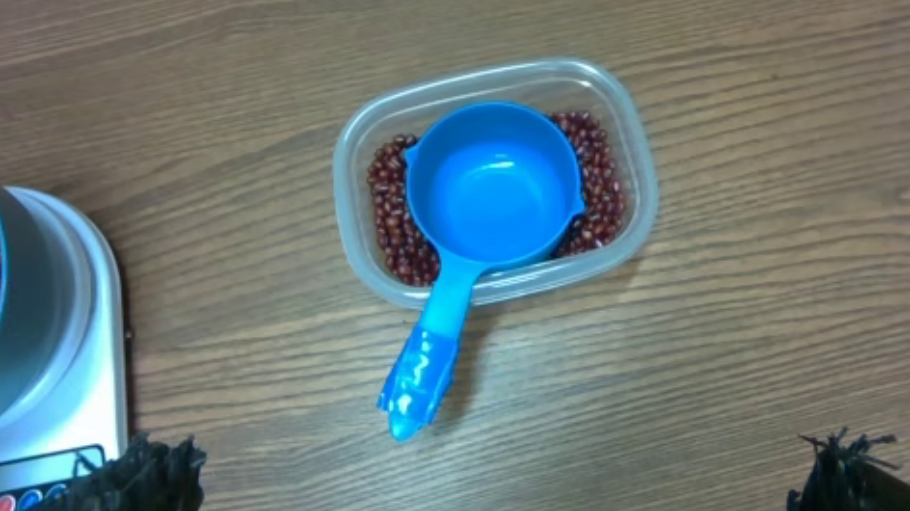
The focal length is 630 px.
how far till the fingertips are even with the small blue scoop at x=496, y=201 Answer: 0.270m
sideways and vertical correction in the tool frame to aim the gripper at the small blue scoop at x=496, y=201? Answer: 0.007m to the left and 0.054m down
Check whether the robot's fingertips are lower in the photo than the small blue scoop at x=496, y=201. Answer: yes
